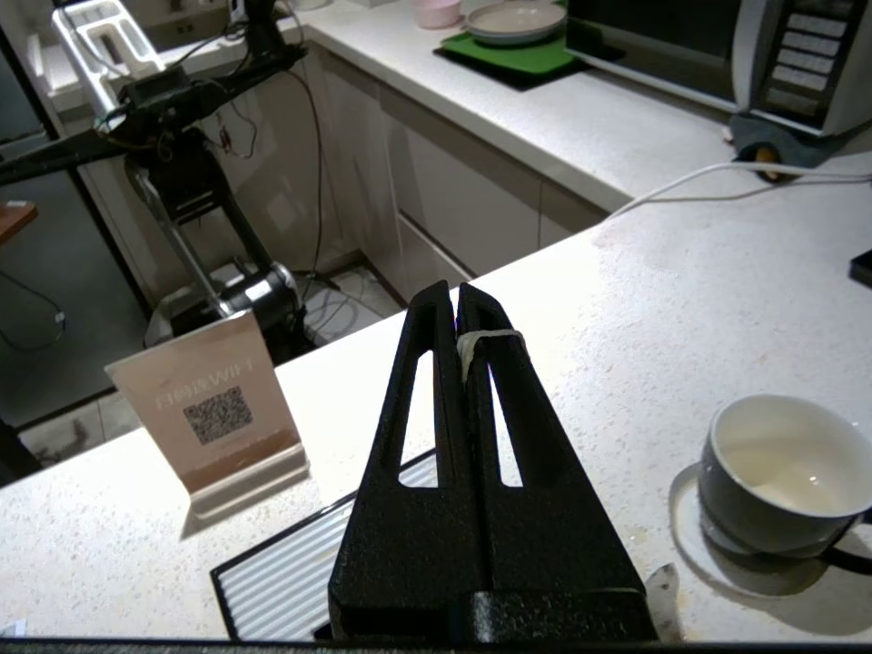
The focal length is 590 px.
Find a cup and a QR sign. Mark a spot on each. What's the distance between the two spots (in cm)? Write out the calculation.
Cup: pixel (789, 476), depth ≈ 37.2 cm
QR sign: pixel (213, 417), depth ≈ 45.2 cm
Gap in the image plane ≈ 39.1 cm
Depth gap = 45.2 - 37.2 = 8.0 cm
Total distance = √(gap in the image plane² + depth gap²) = √(39.1² + 8.0²) = 39.9 cm
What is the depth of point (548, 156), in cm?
85.7
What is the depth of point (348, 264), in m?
2.04
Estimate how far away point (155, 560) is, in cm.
45.8
